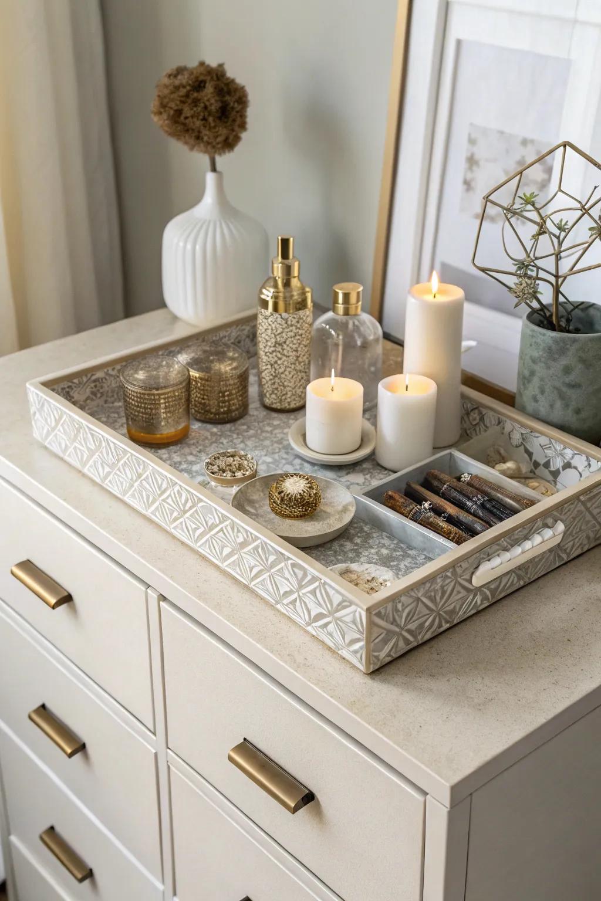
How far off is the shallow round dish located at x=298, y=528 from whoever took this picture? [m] About 1.35 m
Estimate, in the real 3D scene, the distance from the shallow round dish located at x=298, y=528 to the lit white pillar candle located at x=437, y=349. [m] About 0.24 m
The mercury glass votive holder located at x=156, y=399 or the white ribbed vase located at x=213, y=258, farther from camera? The white ribbed vase
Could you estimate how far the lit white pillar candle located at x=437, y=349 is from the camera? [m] About 1.46 m
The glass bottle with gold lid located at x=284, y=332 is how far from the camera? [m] About 1.54 m
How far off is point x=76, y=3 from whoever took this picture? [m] About 1.89 m
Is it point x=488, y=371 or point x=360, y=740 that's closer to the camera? Point x=360, y=740
